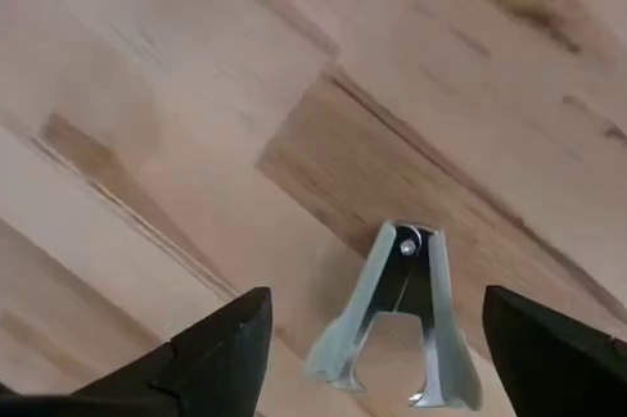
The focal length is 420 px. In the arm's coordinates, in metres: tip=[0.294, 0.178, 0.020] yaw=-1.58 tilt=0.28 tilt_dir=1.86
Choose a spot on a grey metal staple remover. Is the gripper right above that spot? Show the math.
Grey metal staple remover: at (409, 285)
Spot straight below the gripper: (386, 282)
Offset right in the picture ≈ 0.007 m
Offset up in the picture ≈ -0.001 m
Picture right, in the arm's axes = (cos(yaw), sin(yaw)) = (cos(-1.58), sin(-1.58)) = (-0.009, -1.000)
Picture up, in the arm's axes = (-sin(yaw), cos(yaw)) = (1.000, -0.009)
Move = offset right × picture right + offset up × picture up = 0.007 × (-0.009, -1.000) + (-0.001) × (1.000, -0.009) = (-0.001, -0.007) m
New position = tip + move = (0.294, 0.178) + (-0.001, -0.007) = (0.293, 0.171) m
Length of the move = √((-0.001)² + (-0.007)²) = 0.007 m
Lined up (within 0.02 m)? 0.007 < 0.02, so yes
